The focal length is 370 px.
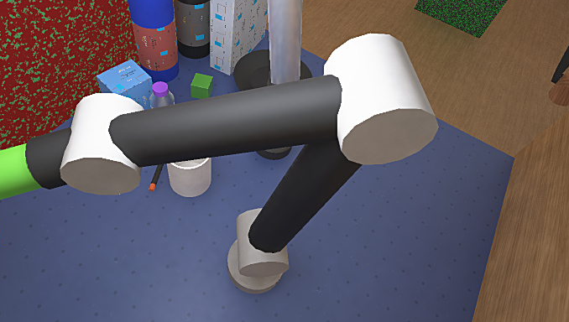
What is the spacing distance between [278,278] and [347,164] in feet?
1.14

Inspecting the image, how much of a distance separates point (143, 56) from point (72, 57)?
42.6 cm

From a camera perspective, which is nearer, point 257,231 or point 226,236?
point 257,231

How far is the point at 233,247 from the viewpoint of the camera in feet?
2.10

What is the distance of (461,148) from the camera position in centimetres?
90.4

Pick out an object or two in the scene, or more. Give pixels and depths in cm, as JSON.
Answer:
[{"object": "block", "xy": [201, 85], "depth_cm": 82.4}, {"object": "cylinder", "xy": [568, 89], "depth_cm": 60.1}]

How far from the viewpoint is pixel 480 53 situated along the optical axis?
2247 millimetres

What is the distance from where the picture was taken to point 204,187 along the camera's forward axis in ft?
2.34

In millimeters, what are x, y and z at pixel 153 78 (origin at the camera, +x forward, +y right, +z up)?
(848, -307, 193)

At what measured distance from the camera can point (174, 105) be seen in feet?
1.17

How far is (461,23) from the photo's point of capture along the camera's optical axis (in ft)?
7.60

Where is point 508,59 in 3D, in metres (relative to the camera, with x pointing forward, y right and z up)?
(2.260, 1.338, 0.611)

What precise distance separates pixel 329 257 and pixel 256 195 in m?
0.18

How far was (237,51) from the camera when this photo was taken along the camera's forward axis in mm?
880

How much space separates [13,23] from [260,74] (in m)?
0.61

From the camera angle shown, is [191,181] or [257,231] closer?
[257,231]

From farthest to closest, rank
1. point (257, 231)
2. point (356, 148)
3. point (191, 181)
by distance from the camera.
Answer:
1. point (191, 181)
2. point (257, 231)
3. point (356, 148)

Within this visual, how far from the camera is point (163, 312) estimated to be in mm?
599
